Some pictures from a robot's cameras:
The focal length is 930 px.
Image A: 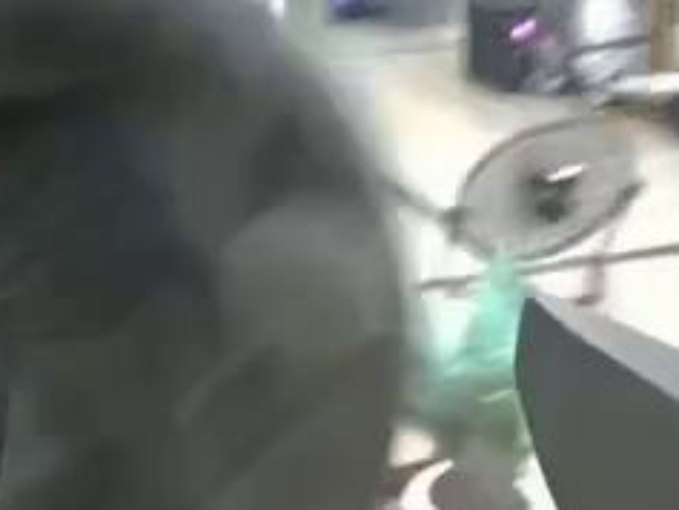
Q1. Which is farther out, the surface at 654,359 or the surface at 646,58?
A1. the surface at 646,58

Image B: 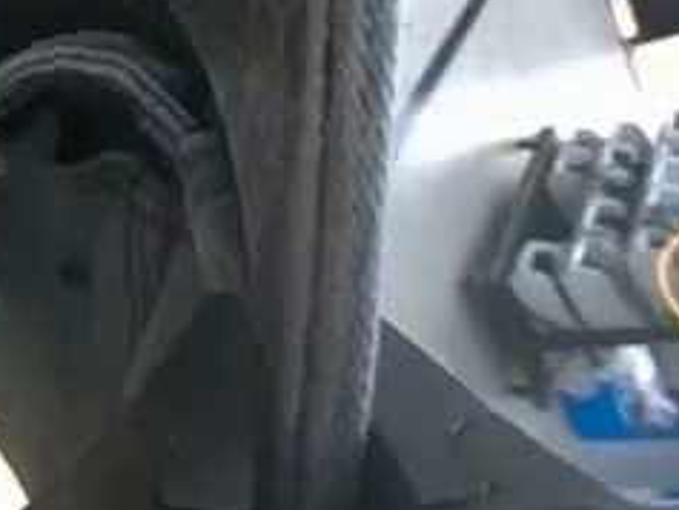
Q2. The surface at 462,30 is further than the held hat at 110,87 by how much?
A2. 125.1 in

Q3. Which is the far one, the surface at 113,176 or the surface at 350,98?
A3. the surface at 113,176

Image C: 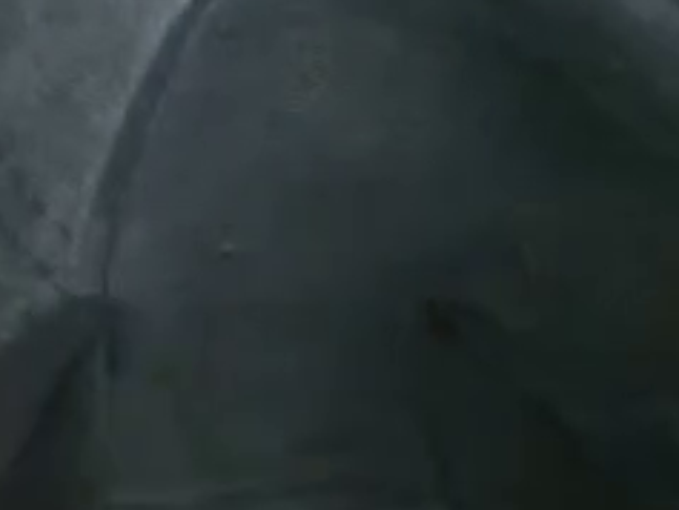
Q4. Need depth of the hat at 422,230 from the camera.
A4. 4.8 in

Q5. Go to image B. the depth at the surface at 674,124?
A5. 130.7 in

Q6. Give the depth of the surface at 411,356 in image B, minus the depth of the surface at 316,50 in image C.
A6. -1.1 in

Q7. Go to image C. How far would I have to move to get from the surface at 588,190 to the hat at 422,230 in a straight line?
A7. 0.8 in

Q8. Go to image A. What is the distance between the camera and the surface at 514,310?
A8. 26.3 in

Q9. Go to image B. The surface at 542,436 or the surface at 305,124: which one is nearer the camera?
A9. the surface at 305,124

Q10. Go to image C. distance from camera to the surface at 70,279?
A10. 4.8 in

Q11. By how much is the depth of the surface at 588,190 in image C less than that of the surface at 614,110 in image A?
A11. 190.6 in

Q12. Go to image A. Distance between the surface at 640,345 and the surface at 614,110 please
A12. 200.9 in

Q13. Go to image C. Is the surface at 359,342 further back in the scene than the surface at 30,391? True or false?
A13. true

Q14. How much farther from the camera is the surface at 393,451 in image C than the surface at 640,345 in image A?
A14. 0.9 in

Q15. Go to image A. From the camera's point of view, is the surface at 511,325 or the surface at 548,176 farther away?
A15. the surface at 548,176

